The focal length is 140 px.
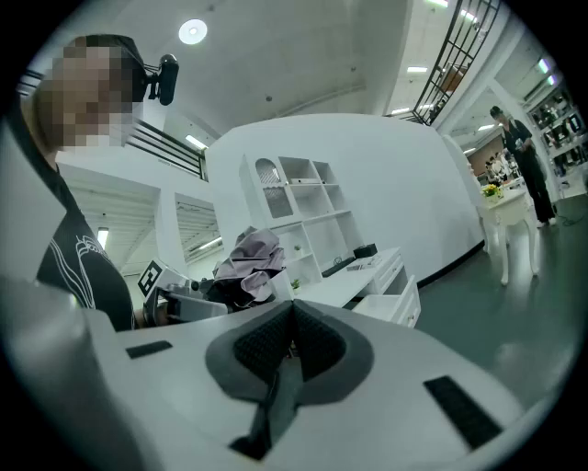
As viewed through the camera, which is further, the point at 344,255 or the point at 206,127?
the point at 206,127

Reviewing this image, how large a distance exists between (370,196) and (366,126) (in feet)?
3.70

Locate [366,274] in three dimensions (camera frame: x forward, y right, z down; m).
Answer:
(0.820, 0.463, 0.264)

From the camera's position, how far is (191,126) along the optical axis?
10.668 ft

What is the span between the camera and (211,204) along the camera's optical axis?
2.25 m

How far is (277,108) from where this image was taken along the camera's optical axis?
12.141 feet

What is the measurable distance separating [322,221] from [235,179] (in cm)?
157.8

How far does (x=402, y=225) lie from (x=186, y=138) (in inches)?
237.18

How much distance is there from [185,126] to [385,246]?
6.12 metres

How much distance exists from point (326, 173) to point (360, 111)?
401.6cm

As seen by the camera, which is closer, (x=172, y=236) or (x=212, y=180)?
(x=172, y=236)

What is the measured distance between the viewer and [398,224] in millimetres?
1494

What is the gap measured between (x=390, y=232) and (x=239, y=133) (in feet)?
9.68

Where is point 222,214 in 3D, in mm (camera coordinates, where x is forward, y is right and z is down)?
(2088, -1158, -305)

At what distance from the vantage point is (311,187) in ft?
4.20

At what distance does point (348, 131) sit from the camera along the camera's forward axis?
66.36 inches

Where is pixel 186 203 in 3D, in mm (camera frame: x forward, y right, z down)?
(1878, -1725, -480)

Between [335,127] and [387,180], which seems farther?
[335,127]

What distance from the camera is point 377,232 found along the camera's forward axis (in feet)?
5.14

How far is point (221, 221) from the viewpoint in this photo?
208.6 cm

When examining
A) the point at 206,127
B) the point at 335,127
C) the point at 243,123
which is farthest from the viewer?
the point at 243,123

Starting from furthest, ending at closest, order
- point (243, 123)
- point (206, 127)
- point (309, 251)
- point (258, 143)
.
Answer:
point (243, 123), point (206, 127), point (258, 143), point (309, 251)

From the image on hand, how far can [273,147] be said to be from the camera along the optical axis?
6.391 feet
